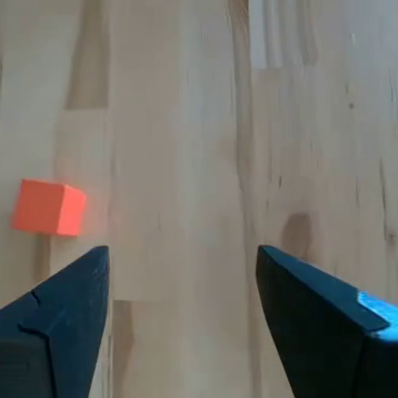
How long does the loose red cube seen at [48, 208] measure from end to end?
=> about 43 millimeters
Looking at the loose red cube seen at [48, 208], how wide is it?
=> about 30 millimeters
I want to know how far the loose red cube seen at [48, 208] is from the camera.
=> about 207 millimeters
